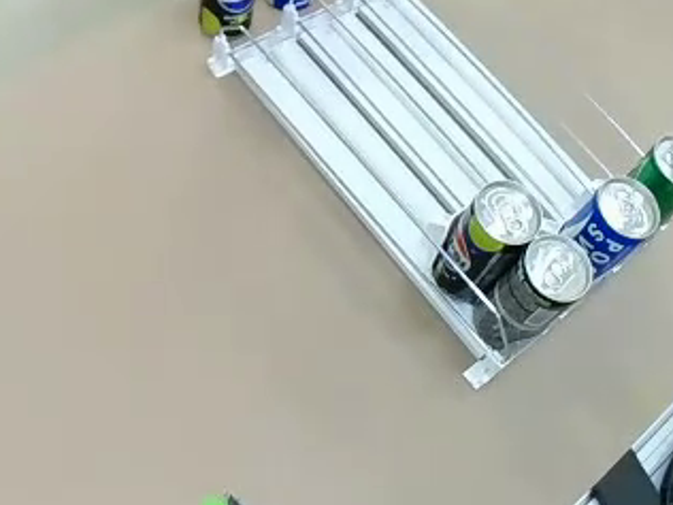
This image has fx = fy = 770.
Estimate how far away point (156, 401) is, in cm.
55.0
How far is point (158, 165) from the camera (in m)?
0.625
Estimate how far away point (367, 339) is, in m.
0.611
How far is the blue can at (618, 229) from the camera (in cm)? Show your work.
True size ≈ 5.0 cm
Opposite edges: (591, 195), (634, 248)
Size in the image = √((634 − 591)² + (248 − 195)²) = 68 px
Distance from the camera = focal length × true size / size in the image = 770 × 5.0 / 68 = 56.6 cm
